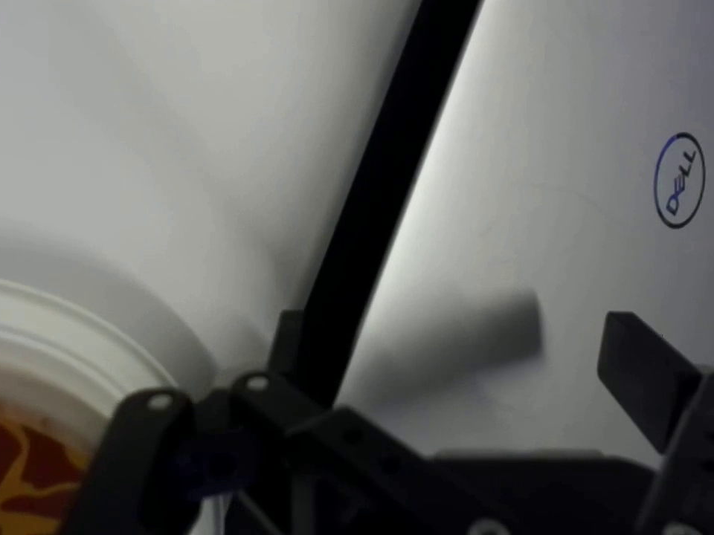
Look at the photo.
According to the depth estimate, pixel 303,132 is 17.2 cm from the camera.
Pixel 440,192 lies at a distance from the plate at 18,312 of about 11.3 cm.
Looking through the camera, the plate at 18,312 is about 13.2 cm away.
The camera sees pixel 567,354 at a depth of 18.7 cm.
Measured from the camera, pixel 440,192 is 15.4 cm away.
